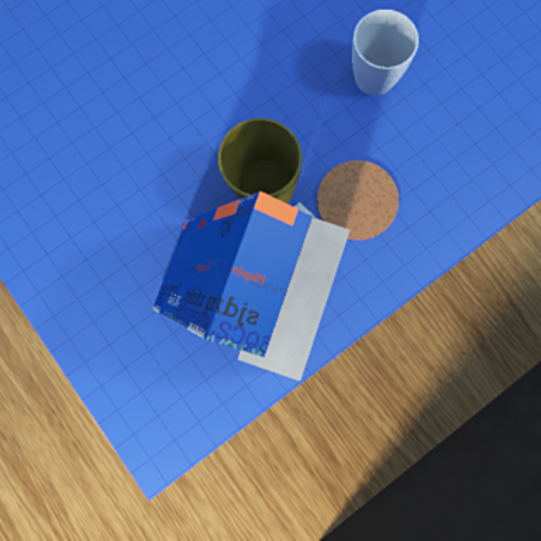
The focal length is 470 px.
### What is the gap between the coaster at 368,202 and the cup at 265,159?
Approximately 2.8 cm.

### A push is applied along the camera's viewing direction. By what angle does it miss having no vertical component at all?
Approximately 81°.

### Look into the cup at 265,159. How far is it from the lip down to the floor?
Approximately 8.8 cm.

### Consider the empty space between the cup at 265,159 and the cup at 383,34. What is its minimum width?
Approximately 11.8 cm.

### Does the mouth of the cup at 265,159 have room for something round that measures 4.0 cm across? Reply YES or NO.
YES.

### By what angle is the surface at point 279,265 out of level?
Approximately 27°.

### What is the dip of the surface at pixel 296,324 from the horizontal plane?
Approximately 0°.

